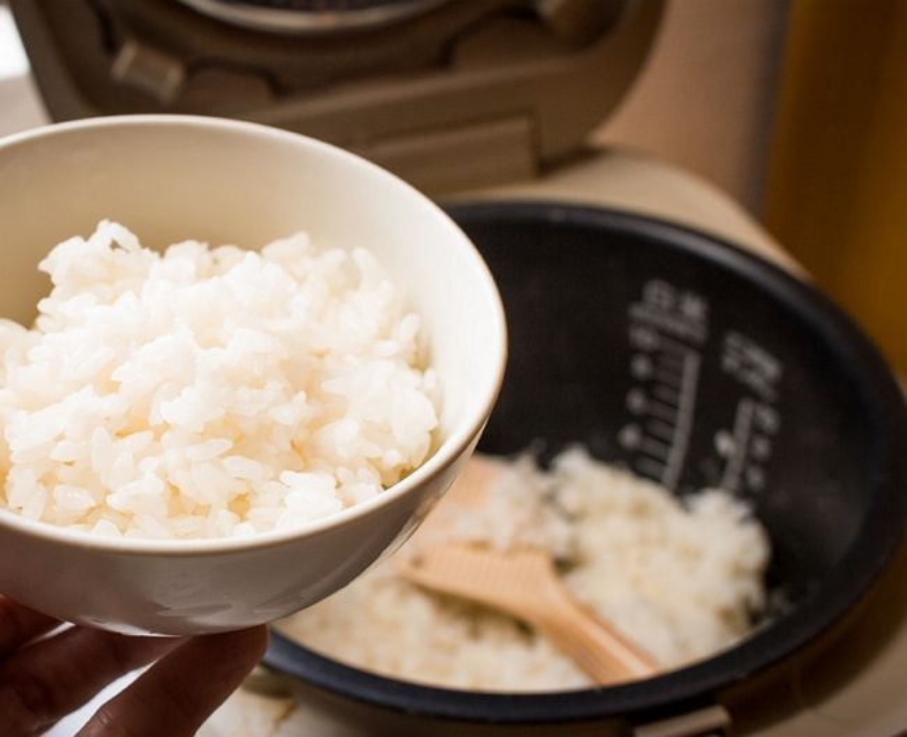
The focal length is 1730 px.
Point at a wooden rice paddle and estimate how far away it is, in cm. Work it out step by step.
Pixel: (530, 605)
Edge pixels: (427, 549), (653, 672)
Size in the image = √((653 − 427)² + (672 − 549)²) = 257 px
Real size ≈ 9.4 cm
Distance = focal length × real size / size in the image = 1730 × 9.4 / 257 = 63.3 cm
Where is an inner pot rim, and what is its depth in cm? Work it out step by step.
Pixel: (761, 642)
Edge pixels: (476, 720), (856, 330)
Size in the image = √((856 − 476)² + (720 − 330)²) = 545 px
Real size ≈ 16.6 cm
Distance = focal length × real size / size in the image = 1730 × 16.6 / 545 = 52.7 cm
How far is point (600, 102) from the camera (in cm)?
70.2
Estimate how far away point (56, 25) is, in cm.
61.5
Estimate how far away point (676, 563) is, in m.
0.668
